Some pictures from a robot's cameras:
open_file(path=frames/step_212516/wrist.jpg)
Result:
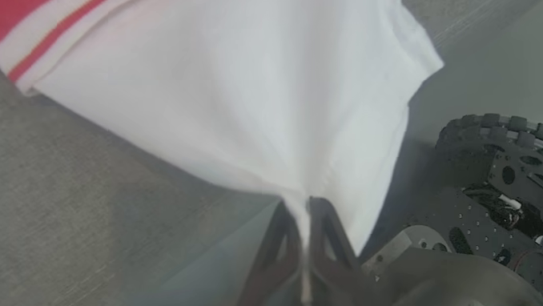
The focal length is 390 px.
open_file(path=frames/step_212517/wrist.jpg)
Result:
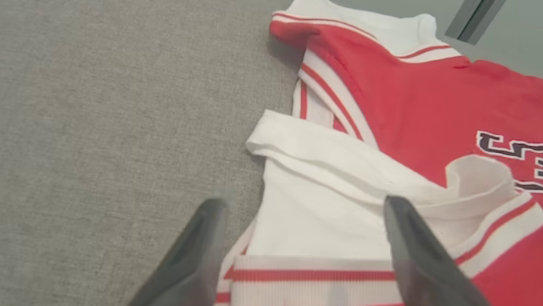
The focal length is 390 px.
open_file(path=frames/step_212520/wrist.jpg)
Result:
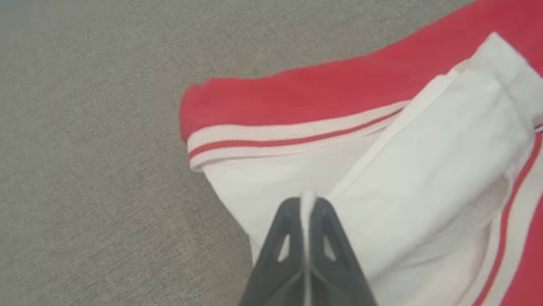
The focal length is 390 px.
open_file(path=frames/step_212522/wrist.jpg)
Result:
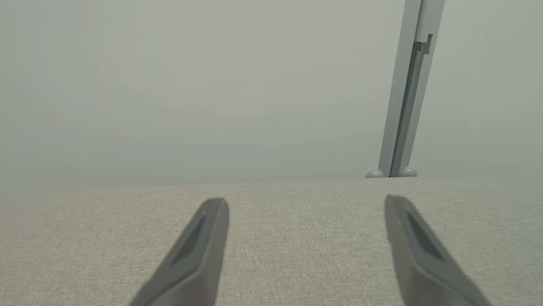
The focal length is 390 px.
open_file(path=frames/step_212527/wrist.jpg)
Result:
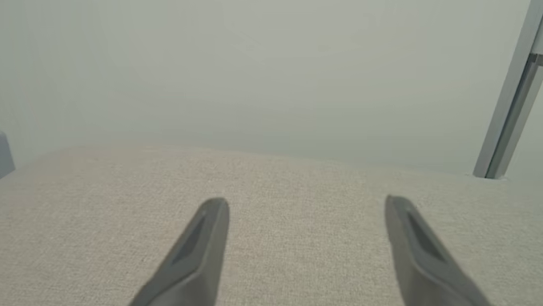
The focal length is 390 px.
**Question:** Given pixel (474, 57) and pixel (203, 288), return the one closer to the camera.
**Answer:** Pixel (203, 288).

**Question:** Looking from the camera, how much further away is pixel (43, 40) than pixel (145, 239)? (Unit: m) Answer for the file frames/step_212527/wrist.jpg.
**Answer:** 0.378 meters.

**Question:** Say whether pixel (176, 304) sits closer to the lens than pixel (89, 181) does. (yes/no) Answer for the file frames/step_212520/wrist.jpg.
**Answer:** Yes.

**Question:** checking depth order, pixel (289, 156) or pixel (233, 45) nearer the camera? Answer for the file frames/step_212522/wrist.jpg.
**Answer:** Pixel (233, 45).

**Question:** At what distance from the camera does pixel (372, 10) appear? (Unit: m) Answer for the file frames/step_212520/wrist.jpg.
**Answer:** 0.240 meters.

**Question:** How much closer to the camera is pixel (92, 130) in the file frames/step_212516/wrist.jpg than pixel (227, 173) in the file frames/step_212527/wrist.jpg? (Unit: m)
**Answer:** 0.288 meters.

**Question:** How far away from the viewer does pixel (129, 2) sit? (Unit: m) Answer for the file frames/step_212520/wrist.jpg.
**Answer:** 0.308 meters.

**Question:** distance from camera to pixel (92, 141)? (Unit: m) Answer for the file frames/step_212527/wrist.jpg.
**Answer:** 0.787 meters.

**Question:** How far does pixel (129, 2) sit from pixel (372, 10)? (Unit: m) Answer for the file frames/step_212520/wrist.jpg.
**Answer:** 0.183 meters.

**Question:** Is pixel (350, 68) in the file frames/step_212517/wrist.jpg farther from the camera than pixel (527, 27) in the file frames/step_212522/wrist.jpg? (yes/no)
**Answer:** No.

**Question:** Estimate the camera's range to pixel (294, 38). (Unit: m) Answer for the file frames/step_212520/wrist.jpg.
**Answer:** 0.242 meters.

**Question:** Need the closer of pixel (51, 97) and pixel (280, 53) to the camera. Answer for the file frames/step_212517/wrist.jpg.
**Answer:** Pixel (51, 97).

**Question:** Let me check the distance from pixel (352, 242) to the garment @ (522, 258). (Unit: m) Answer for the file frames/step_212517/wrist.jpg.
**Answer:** 0.083 meters.

